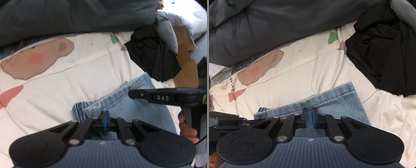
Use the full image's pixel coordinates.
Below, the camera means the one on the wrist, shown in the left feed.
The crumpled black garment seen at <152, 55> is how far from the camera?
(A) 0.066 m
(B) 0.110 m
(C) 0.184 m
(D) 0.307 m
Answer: (D)
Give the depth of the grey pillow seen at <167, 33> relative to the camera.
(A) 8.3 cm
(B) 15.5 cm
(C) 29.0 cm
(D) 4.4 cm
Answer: (C)
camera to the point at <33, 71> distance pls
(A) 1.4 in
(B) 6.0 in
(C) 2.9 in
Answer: (B)
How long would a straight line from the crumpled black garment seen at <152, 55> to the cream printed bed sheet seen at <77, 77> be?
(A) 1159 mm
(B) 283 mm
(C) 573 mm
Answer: (B)
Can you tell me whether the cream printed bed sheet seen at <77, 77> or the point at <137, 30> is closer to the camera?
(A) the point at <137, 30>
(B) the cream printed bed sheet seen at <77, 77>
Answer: (B)
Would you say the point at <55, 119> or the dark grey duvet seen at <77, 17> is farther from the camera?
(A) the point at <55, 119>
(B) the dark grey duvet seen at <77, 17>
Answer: (B)
